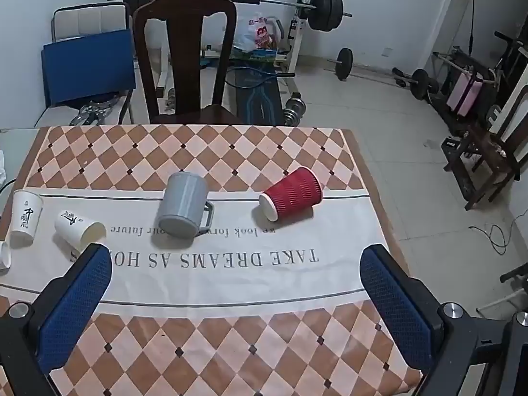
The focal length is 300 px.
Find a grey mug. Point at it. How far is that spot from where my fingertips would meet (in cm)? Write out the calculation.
Where the fingertips would meet: pixel (237, 243), depth ~ 12.9 cm
Grey mug: pixel (183, 204), depth ~ 50.5 cm
Ahead = object depth - fingertip depth = 50.5 - 12.9 = 37.6 cm
Right of the fingertips ~ -9.0 cm
Down from the fingertips ~ 3.8 cm
Total distance = sqrt(ahead**2 + right**2 + down**2) = sqrt(37.6**2 + (-9.0)**2 + 3.8**2) = 38.8 cm
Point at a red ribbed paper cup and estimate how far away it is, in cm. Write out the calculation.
Position in the image: (292, 194)
Opposite edges: (281, 179), (299, 213)
Size in pixels = sqrt((299 - 281)**2 + (213 - 179)**2) = 38 px
Real size ~ 7.6 cm
Depth = focal length * real size / size in pixels = 300 * 7.6 / 38 = 60.0 cm
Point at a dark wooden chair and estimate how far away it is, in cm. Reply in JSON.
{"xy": [185, 56], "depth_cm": 113.2}
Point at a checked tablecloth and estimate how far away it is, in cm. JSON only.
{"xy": [238, 340], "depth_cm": 41.9}
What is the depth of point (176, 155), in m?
0.68
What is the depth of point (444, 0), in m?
2.00
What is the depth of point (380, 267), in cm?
9.6
